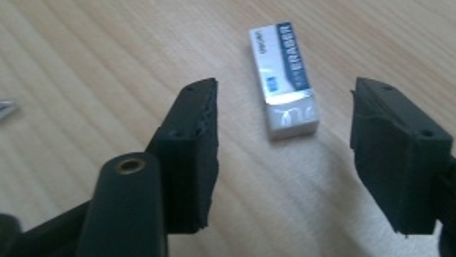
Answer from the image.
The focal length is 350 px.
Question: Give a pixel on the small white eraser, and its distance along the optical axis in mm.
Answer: column 284, row 80, 126 mm

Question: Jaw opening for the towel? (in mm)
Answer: no towel in view

